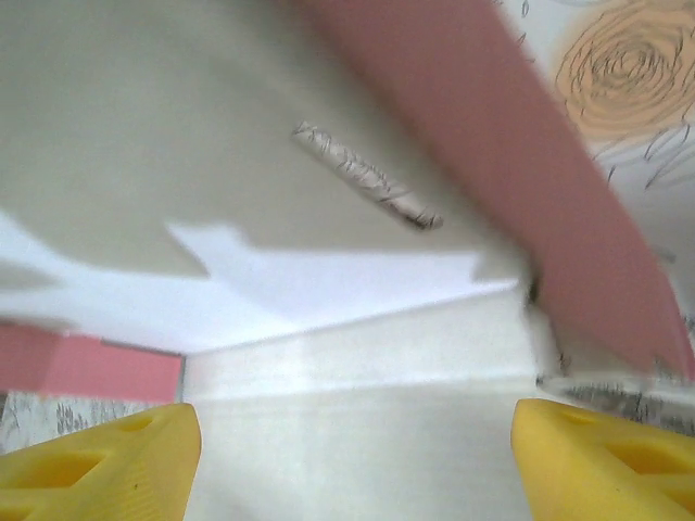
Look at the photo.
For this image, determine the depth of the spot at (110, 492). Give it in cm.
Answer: 6.1
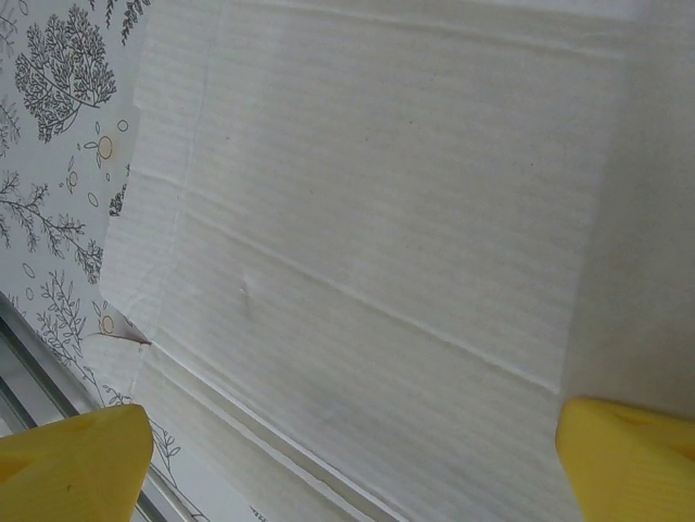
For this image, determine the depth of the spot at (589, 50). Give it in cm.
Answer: 8.8
